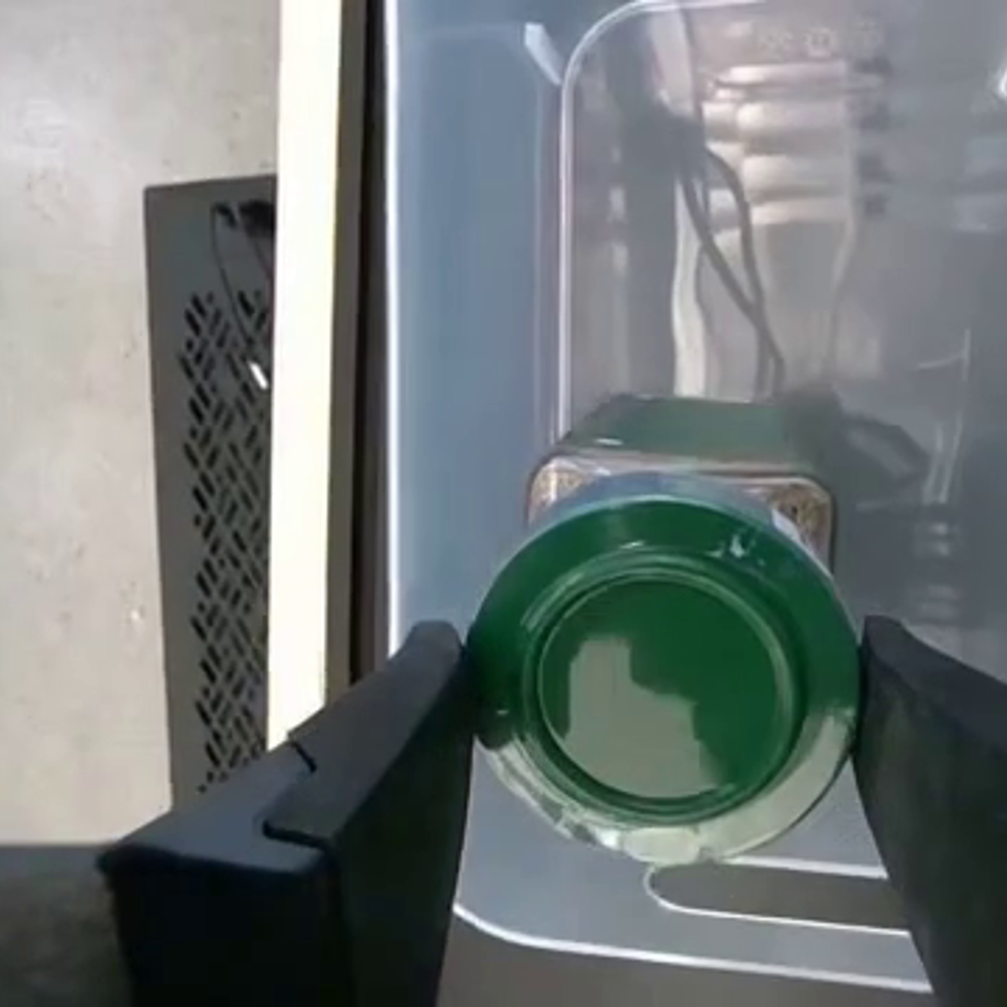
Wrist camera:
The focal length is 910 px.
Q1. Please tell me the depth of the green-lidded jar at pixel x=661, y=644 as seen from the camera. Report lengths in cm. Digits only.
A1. 9.5

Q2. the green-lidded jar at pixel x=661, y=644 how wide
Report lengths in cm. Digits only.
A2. 4.1

